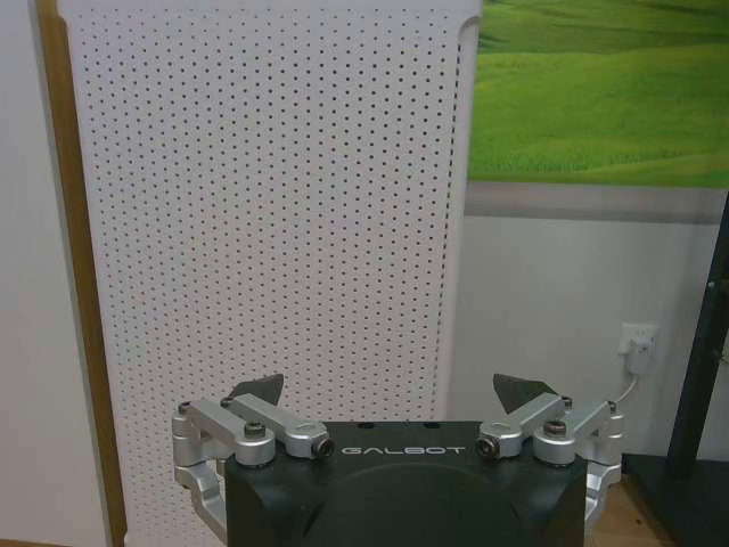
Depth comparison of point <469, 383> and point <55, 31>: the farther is point <469, 383>.
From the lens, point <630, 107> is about 1000 mm away.
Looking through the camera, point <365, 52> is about 556 mm away.
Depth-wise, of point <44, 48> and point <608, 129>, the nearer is point <44, 48>.
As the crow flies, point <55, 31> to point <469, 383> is 1131 mm.
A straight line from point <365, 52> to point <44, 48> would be 469 mm long.
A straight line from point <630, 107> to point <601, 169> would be 143 mm long.
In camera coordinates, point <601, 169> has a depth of 1039 mm.
